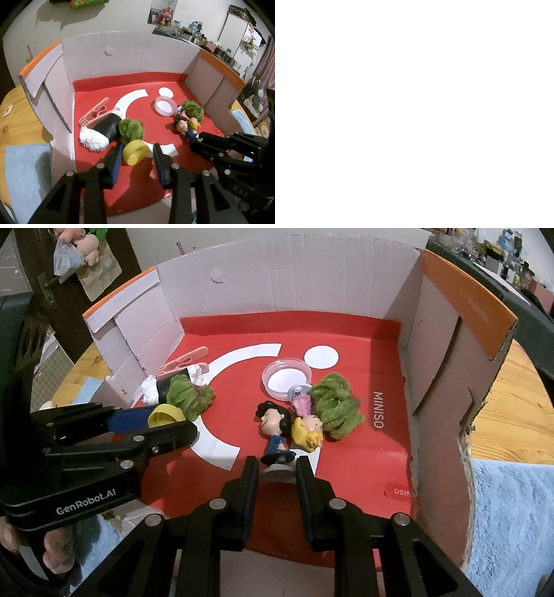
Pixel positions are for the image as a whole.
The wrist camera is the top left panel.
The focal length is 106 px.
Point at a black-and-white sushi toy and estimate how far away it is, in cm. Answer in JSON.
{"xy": [101, 134], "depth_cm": 11.8}
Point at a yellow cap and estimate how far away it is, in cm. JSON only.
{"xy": [135, 152], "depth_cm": 10.4}
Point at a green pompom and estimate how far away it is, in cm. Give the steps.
Location: (131, 131)
Endpoints: (126, 117), (134, 140)
Span in pixels = sqrt((134 - 126)**2 + (140 - 117)**2) = 24 px
Actual span ~ 2.7 cm
Distance = focal length * actual span / span in pixels = 106 * 2.7 / 24 = 11.9 cm
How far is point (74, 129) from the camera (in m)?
0.136
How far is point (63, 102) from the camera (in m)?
0.114
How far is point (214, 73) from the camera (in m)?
0.162
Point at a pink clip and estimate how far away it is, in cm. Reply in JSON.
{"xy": [97, 114], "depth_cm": 14.2}
